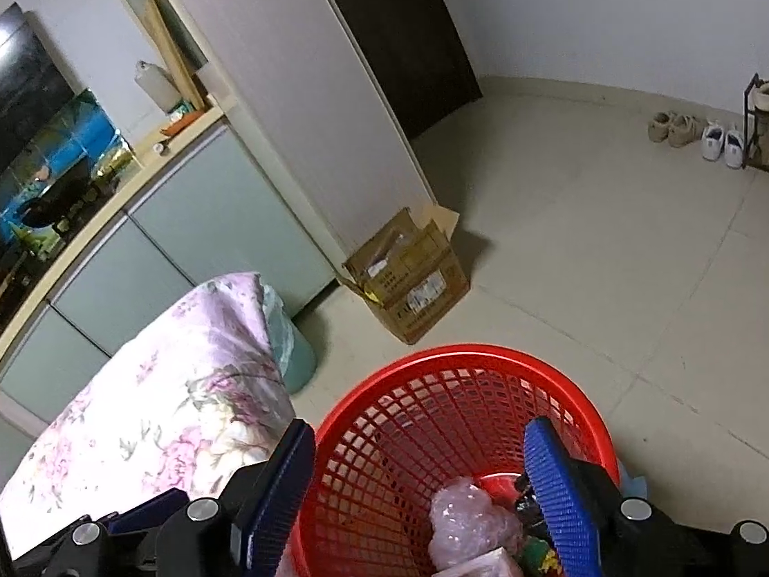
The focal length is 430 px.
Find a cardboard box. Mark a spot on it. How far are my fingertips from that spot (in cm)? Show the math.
Where the fingertips would meet: at (423, 440), depth: about 12.9 cm
Cardboard box: at (406, 272), depth: about 110.5 cm
Ahead = object depth - fingertip depth = 110.5 - 12.9 = 97.6 cm
Right of the fingertips: about -3.5 cm
Down from the fingertips: about -16.7 cm
Total distance = sqrt(ahead^2 + right^2 + down^2) = sqrt(97.6^2 + (-3.5)^2 + (-16.7)^2) = 99.1 cm
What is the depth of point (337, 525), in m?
0.276
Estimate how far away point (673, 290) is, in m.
0.976
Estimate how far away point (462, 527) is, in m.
0.321
